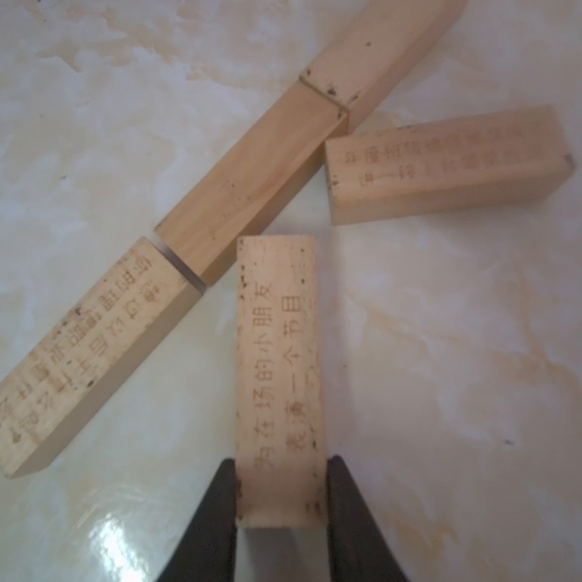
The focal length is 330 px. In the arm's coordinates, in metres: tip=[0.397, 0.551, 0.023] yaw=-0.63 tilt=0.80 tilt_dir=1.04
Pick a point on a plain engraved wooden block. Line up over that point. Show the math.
Plain engraved wooden block: at (279, 352)
Going straight down, the gripper lands at: (278, 477)
Gap right in the picture ≈ 0.001 m
Gap up in the picture ≈ 0.032 m
Picture right, in the arm's axes = (cos(yaw), sin(yaw)) = (cos(-0.63), sin(-0.63)) = (0.808, -0.589)
Picture up, in the arm's axes = (-sin(yaw), cos(yaw)) = (0.589, 0.808)
Move = gap right × picture right + gap up × picture up = 0.001 × (0.808, -0.589) + 0.032 × (0.589, 0.808) = (0.020, 0.025) m
Target = tip + move = (0.397, 0.551) + (0.020, 0.025) = (0.417, 0.576) m
Distance to move = √(0.020² + 0.025²) = 0.032 m
Already lined up (within 0.02 m)? 0.032 ≥ 0.02, so no
